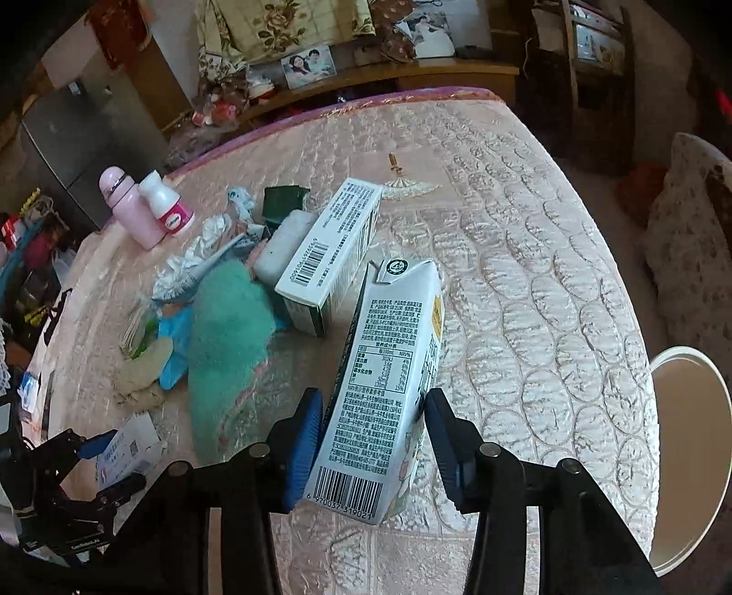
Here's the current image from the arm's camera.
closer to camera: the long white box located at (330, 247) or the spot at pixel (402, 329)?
the spot at pixel (402, 329)

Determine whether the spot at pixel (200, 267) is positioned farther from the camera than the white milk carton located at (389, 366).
yes

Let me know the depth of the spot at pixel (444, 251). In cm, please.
19.8 centimeters

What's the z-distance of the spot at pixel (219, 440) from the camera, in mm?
132 millimeters

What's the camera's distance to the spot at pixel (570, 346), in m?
0.140 meters

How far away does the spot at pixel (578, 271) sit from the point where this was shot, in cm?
16.2 centimeters

